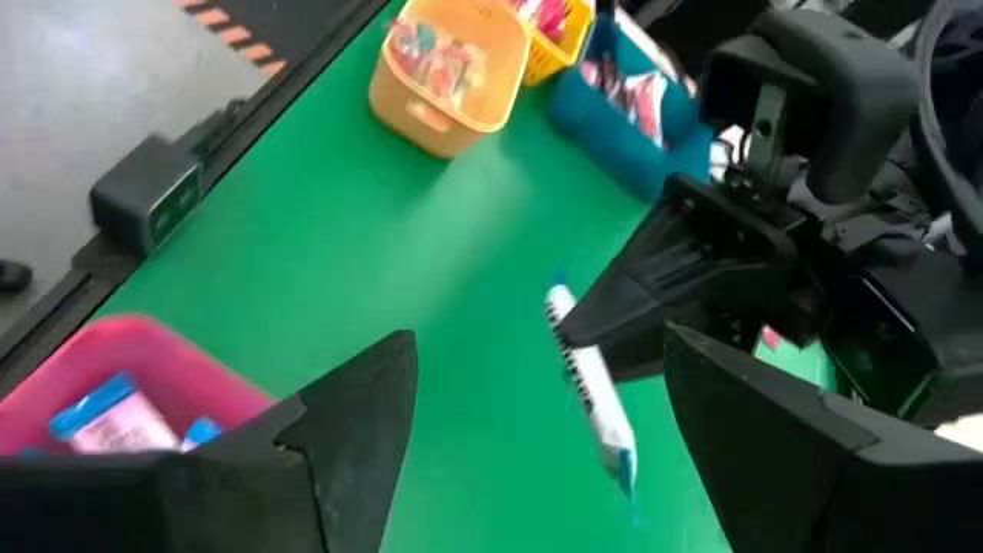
Determine whether the gripper fingers lie to the left or right of the bar in image coordinates.
Answer:
left
Keeping the pink tray at (172, 360) where it is, which way must the bar be moved to reach it, right or left?
Answer:
left
As seen in this image, should the gripper go down or up to line up with the pink tray at (172, 360)?
Answer:
down
